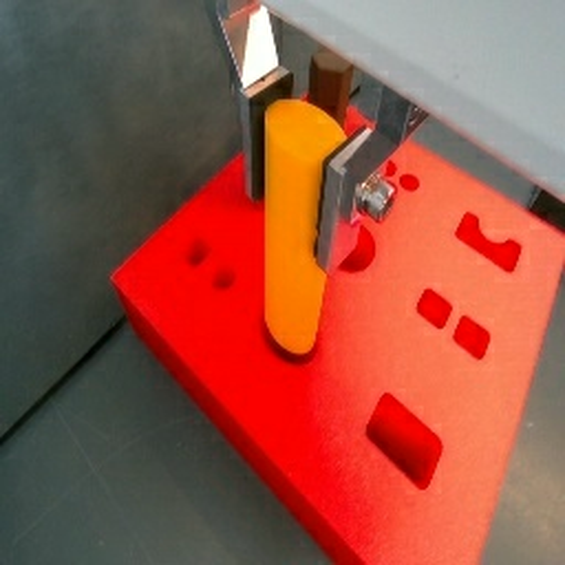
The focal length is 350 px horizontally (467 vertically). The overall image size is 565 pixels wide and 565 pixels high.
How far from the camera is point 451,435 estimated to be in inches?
7.08

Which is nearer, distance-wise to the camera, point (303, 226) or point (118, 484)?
point (303, 226)

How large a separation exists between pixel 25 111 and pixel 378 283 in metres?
0.242

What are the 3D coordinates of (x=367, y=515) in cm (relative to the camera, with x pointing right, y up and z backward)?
(4.3, -8.1, -16.2)

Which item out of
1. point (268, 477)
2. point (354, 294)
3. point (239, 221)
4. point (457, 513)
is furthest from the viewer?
point (239, 221)

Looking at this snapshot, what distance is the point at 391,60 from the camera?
7.0 centimetres

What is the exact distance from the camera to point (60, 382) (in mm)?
239

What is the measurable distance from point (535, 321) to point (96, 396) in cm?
29.0

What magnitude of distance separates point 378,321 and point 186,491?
14.1 centimetres

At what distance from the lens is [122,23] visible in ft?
0.833

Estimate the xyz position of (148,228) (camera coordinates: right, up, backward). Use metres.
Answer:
(-0.099, 0.033, -0.268)

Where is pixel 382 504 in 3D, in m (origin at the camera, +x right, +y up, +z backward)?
(0.051, -0.079, -0.164)

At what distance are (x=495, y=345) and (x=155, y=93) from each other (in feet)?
0.897

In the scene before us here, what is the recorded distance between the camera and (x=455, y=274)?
229mm

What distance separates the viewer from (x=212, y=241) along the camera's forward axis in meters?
0.237

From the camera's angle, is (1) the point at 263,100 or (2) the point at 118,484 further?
(2) the point at 118,484

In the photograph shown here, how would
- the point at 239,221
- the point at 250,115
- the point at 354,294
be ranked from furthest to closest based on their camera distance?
the point at 239,221 > the point at 354,294 > the point at 250,115

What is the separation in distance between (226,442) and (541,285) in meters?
0.223

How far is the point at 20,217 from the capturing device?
0.719 ft

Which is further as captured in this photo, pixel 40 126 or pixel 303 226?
pixel 40 126

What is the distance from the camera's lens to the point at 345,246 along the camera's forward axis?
0.417ft

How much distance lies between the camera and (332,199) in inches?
4.37

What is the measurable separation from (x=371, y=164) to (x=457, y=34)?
0.050 m
